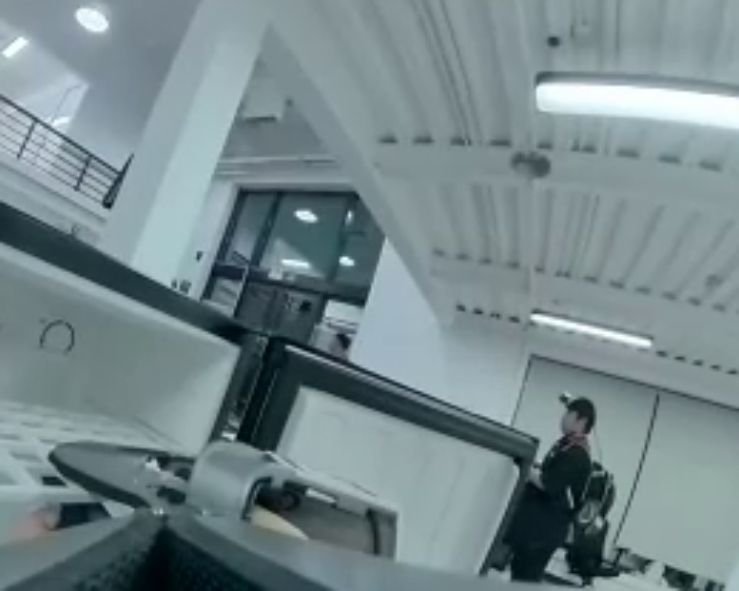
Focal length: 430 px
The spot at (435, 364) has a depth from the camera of 5.378 meters.
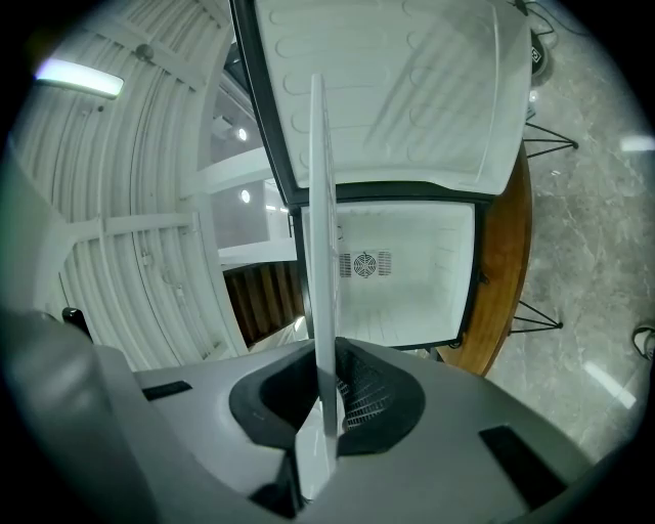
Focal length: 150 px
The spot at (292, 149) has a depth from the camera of 0.214 meters.
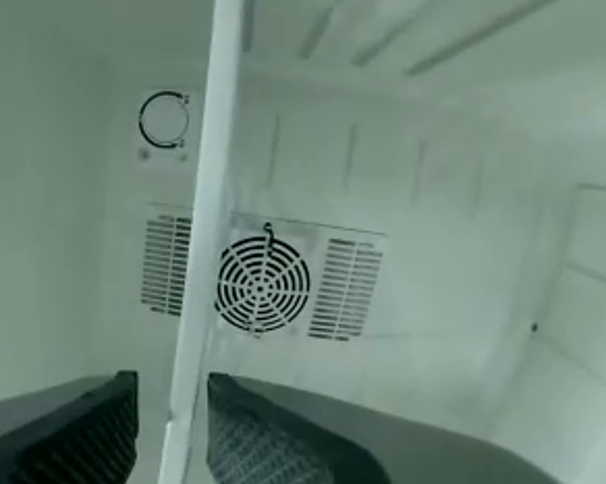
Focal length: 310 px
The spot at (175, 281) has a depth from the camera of 0.243 meters.
